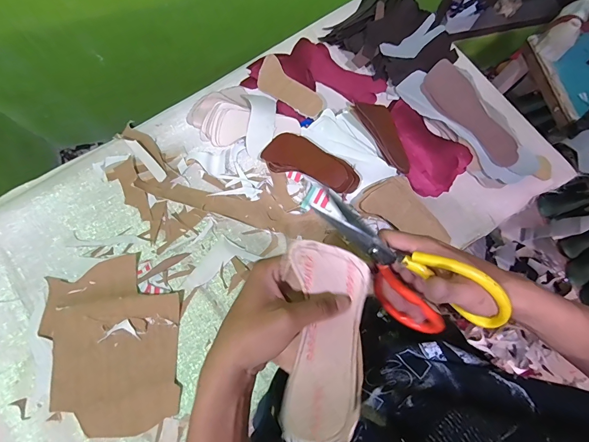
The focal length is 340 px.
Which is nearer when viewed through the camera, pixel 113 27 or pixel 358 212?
pixel 358 212

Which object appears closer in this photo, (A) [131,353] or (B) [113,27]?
(A) [131,353]

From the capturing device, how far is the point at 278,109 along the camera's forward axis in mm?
715

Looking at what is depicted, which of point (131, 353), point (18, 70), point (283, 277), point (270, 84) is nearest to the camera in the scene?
point (283, 277)

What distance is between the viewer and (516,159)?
26.85 inches

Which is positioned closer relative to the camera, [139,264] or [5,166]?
[139,264]

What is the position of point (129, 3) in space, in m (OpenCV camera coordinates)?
(-0.442, -0.587, 0.901)

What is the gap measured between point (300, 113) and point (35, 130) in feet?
4.017

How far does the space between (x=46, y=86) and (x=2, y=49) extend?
0.582ft

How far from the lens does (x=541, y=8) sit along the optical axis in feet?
4.587

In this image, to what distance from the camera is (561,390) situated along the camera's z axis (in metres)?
0.280

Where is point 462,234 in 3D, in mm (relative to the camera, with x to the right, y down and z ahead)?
(343, 27, 684)

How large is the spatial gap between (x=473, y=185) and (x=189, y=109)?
627mm

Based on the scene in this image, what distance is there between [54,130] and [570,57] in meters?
1.798

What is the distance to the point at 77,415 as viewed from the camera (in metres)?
0.589

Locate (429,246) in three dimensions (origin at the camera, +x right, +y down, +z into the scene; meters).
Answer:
(0.131, 0.024, 0.324)

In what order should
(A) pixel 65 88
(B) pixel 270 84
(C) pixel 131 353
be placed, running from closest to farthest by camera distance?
(C) pixel 131 353 < (B) pixel 270 84 < (A) pixel 65 88

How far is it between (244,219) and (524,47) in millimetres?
968

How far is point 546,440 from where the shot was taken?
230mm

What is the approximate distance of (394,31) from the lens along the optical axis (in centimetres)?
70.4

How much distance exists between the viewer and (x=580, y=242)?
1.136 metres

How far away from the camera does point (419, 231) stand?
0.634 meters

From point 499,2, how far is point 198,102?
137.1 centimetres
